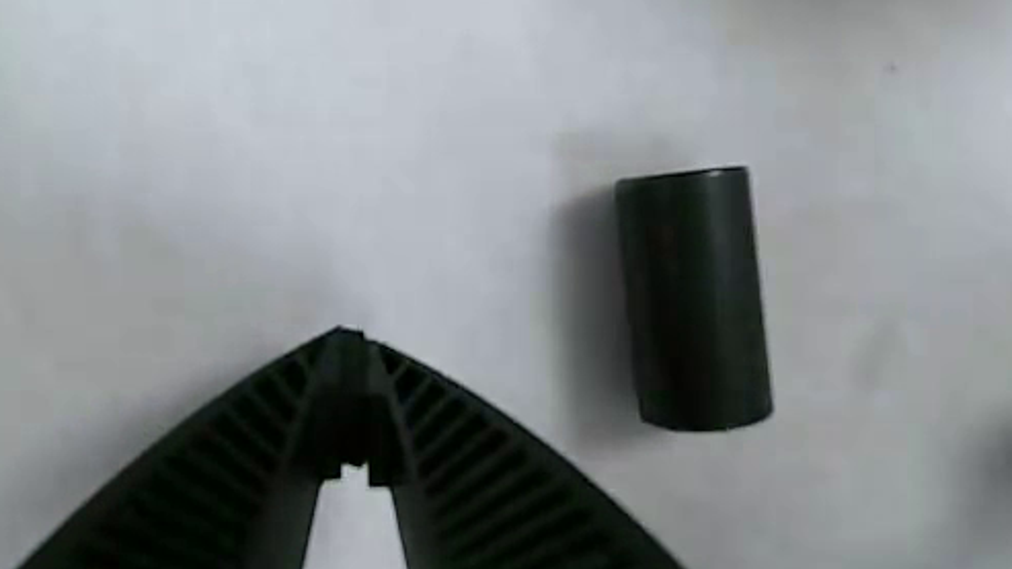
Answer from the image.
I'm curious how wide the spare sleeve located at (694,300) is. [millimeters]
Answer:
Approx. 18 mm.
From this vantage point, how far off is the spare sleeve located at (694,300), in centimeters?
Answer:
Approx. 12.5 cm.
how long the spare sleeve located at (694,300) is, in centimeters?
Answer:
Approx. 3.5 cm.
